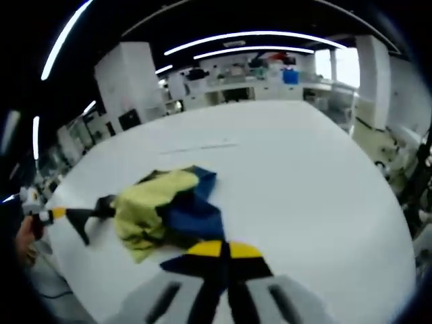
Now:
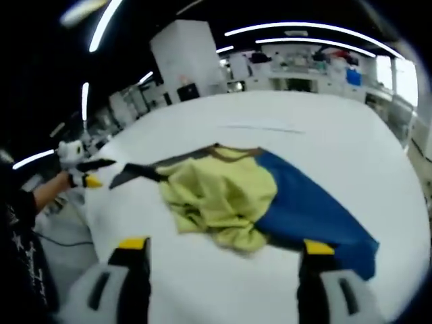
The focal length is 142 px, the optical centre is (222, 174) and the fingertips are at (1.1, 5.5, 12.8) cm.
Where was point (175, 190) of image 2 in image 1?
[124, 225]
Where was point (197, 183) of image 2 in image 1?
[134, 215]
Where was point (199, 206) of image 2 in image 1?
[143, 233]
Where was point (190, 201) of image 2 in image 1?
[134, 232]
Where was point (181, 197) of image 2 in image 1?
[127, 230]
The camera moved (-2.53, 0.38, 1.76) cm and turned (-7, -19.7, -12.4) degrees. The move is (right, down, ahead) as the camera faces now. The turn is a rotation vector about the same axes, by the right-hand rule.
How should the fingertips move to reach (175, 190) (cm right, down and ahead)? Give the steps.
Match in image 1: (124, 225)
Lens distortion: too large to triangulate
Estimated depth: about 21.2 cm
Right of the camera: about -7.3 cm
Down from the camera: about 2.5 cm
Offset = (right, down, depth) - fingertips = (-7.3, 2.5, 21.2) - (1.1, 5.5, 12.8) = (-8.4, -3.0, 8.4) cm
Between the fingers? no
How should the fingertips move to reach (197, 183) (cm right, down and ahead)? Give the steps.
Match in image 1: (134, 215)
Lens distortion: too large to triangulate
Estimated depth: about 20.2 cm
Right of the camera = (x - centre x) * depth / focal length = (197 - 222) * 20.2 / 142 = -3.6 cm
Down from the camera = (y - centre y) * depth / focal length = (183 - 174) * 20.2 / 142 = 1.3 cm
Offset = (right, down, depth) - fingertips = (-3.6, 1.3, 20.2) - (1.1, 5.5, 12.8) = (-4.7, -4.2, 7.4) cm
Between the fingers? no
